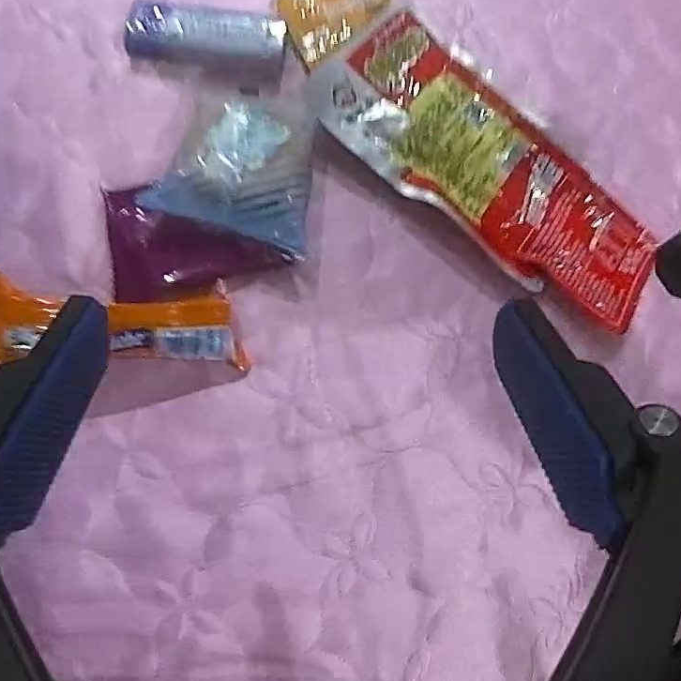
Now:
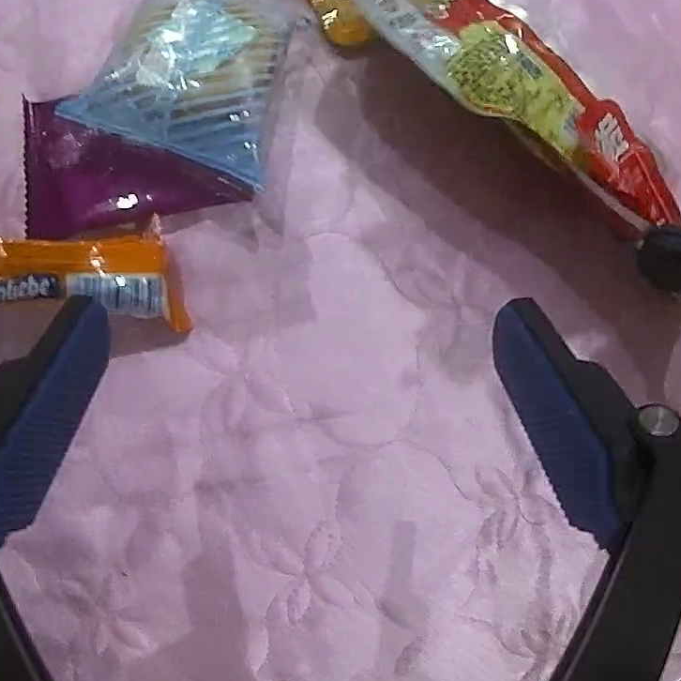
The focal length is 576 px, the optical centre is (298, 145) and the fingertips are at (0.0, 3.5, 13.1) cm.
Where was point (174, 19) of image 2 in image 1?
[225, 123]
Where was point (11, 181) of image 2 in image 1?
[92, 256]
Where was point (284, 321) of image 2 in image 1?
[323, 356]
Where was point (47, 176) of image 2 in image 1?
[129, 252]
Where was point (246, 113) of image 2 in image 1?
[289, 198]
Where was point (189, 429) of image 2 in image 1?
[252, 444]
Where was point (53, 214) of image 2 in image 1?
[137, 282]
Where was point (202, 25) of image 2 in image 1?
[248, 128]
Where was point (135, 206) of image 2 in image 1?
[202, 273]
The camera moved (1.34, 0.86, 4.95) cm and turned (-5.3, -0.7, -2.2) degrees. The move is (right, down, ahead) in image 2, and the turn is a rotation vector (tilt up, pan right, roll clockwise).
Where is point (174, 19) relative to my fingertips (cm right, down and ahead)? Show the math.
In image 1: (225, 123)
Lens distortion: small
Without the rotation = (225, 123) rotated by (5.3, 0.7, 2.2) degrees = (234, 67)
Shift in x = 234 − 174 = 60 px
Pixels from centre = 234 − 298 = -64 px
Depth = (focal length × move right − pixels from centre × move ahead) / shift = (576 × 1.34 − (-64) × 4.95) / 60 = (771.84 − (-316.8)) / 60 = 1088.64 / 60 = 18.1 cm
Right of the camera = (x − centre x) × depth / focal length = (174 − 298) × 18.1 / 576 = -3.9 cm
Down from the camera = (y − centre y) × depth / focal length = (19 − 145) × 18.1 / 576 = -4.0 cm
Offset = (right, down, depth) − fingertips = (-3.9, -4.0, 18.1) − (0.0, 3.5, 13.1) = (-3.9, -7.5, 5.0) cm
Between the fingers? no
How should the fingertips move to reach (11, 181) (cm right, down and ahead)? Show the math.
In image 1: (92, 256)
Lens distortion: too large to triangulate
Estimated depth ≈ 17.4 cm
Right of the camera ≈ -9.5 cm
Down from the camera ≈ 1.2 cm
Offset = (right, down, depth) − fingertips = (-9.5, 1.2, 17.4) − (0.0, 3.5, 13.1) = (-9.5, -2.3, 4.3) cm
Between the fingers? no
